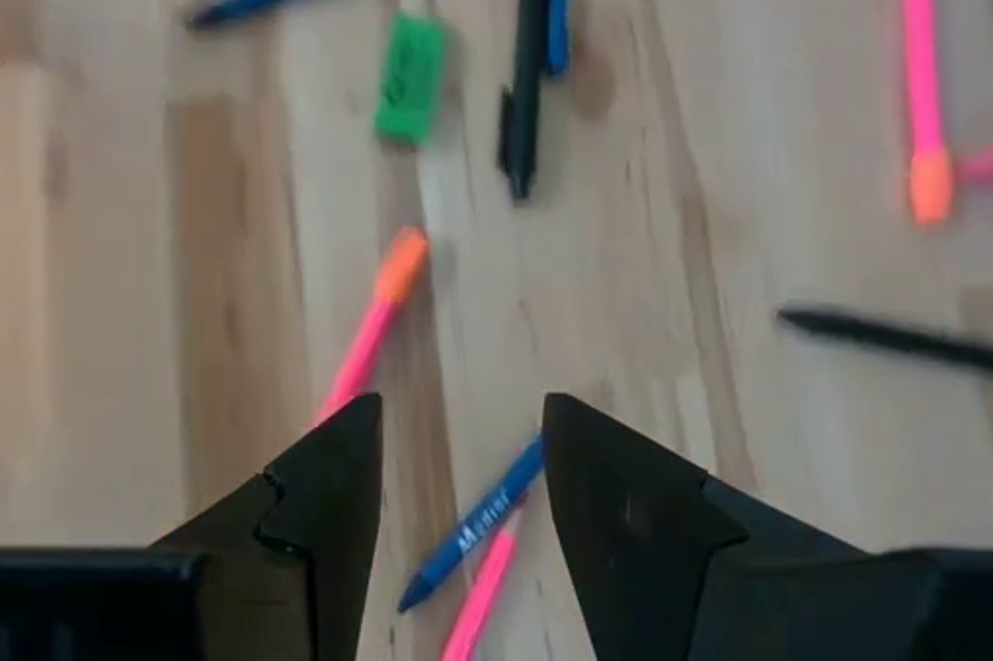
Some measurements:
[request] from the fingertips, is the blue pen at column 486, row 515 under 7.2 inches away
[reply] yes
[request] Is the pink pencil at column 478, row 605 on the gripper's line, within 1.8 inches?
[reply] no
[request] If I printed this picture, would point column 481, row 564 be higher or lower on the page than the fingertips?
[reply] lower
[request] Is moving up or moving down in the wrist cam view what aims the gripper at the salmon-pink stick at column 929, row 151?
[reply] up
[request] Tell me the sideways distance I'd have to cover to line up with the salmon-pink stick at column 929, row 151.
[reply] right: 6.9 inches
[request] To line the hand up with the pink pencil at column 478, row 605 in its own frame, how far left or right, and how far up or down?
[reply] right: 0.4 inches and down: 3.9 inches
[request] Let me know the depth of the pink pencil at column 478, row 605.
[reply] roughly 7.9 inches
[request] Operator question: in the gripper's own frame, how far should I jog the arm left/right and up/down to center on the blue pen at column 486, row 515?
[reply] right: 0.5 inches and down: 2.9 inches
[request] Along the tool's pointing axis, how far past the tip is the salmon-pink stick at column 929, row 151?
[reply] roughly 5.4 inches
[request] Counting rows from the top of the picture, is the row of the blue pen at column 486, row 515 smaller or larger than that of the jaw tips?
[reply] larger
